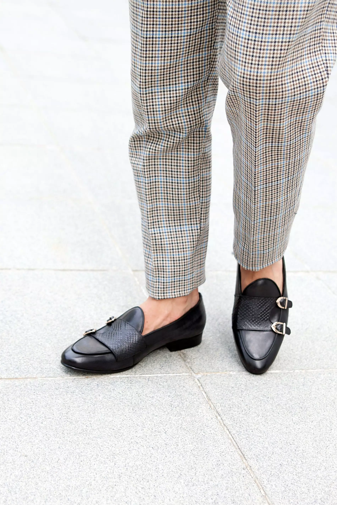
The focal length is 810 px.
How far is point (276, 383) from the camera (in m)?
1.380
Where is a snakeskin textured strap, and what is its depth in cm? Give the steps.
Location: (121, 340)
Endpoints: (95, 333), (144, 348)
Size in the image = √((144 − 95)² + (348 − 333)²) = 51 px
True size ≈ 8.7 cm
Distance = focal length × true size ÷ size in the image = 810 × 8.7 ÷ 51 = 138.2 cm
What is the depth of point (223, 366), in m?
1.412
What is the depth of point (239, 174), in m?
1.335
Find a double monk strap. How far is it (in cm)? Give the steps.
Location: (260, 313)
Endpoints: (233, 310), (291, 306)
Size in the image = √((291 − 233)² + (310 − 306)²) = 58 px
True size ≈ 10.3 cm
Distance = focal length × true size ÷ size in the image = 810 × 10.3 ÷ 58 = 143.8 cm
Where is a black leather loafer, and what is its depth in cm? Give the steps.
Location: (131, 340)
Endpoints: (60, 360), (205, 321)
Size in the image = √((205 − 60)² + (360 − 321)²) = 150 px
True size ≈ 25.5 cm
Distance = focal length × true size ÷ size in the image = 810 × 25.5 ÷ 150 = 137.7 cm
